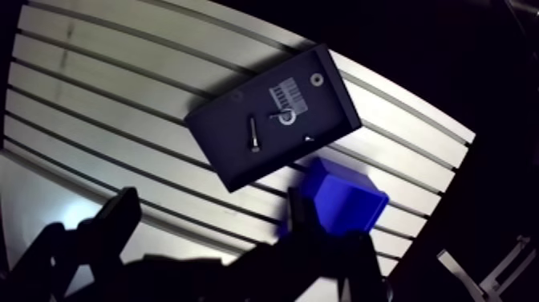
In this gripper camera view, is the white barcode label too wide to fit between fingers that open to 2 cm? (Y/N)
Y.

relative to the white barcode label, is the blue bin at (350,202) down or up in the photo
Down.

